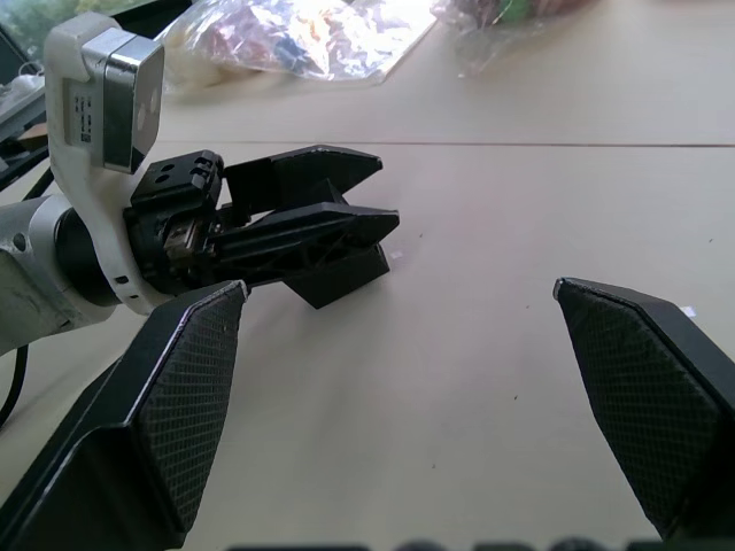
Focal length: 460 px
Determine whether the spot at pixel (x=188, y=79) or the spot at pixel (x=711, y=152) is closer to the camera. the spot at pixel (x=711, y=152)
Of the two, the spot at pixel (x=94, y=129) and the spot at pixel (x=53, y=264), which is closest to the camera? the spot at pixel (x=94, y=129)
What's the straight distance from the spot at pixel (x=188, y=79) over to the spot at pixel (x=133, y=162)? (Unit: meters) 0.454 metres
